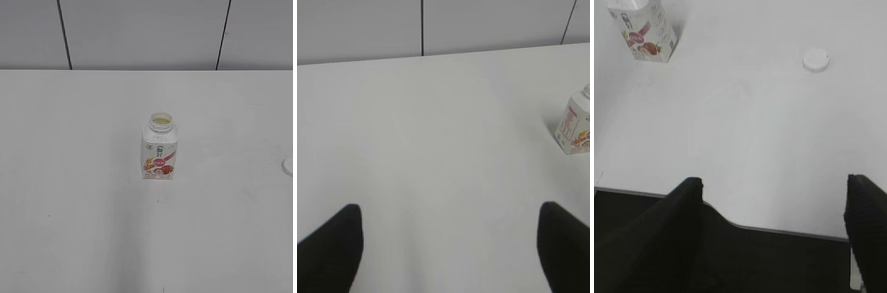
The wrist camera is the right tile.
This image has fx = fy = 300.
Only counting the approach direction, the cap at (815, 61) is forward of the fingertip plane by 349 millimetres.
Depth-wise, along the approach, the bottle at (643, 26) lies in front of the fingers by 339 millimetres.
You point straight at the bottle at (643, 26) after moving 172 millimetres to the left and 38 millimetres up.
